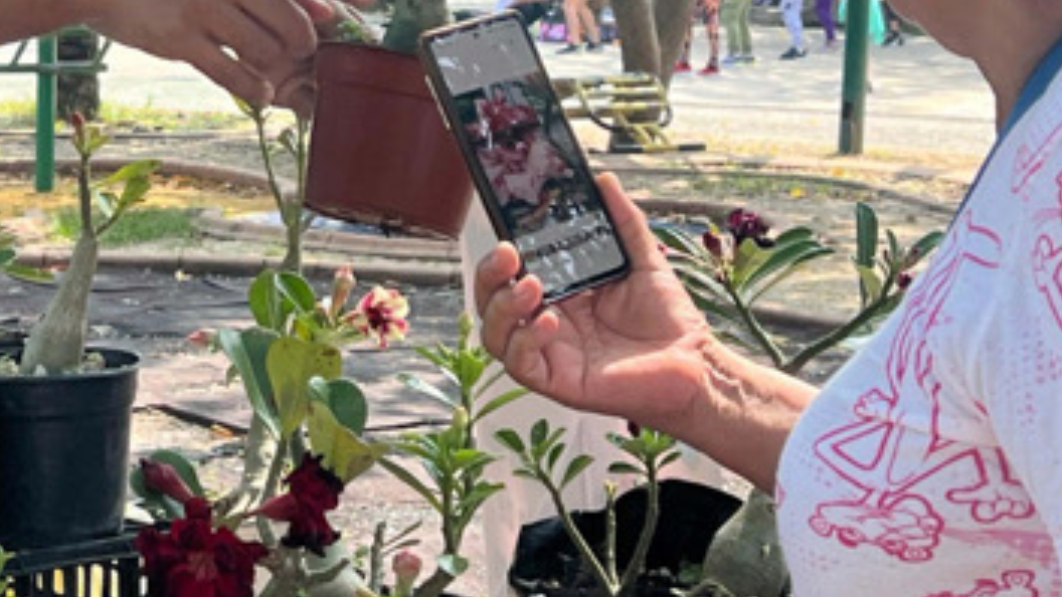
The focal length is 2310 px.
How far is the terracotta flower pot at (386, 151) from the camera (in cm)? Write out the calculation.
Opposite edges: (384, 45), (384, 228)
Real size ≈ 18.3 cm
Apparent size = 228 - 45 = 183 px
Distance = focal length * real size / apparent size = 2310 * 18.3 / 183 = 231.0 cm
